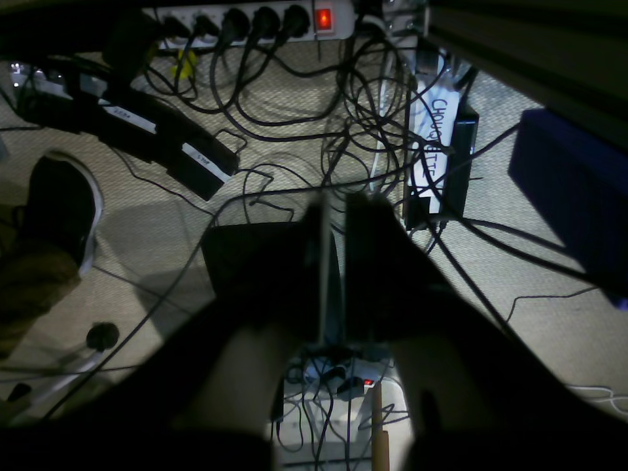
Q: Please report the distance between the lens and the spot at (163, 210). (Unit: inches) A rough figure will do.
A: around 31 inches
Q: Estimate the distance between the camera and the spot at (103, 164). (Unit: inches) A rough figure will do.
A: around 29 inches
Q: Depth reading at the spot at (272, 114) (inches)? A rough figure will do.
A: around 26 inches
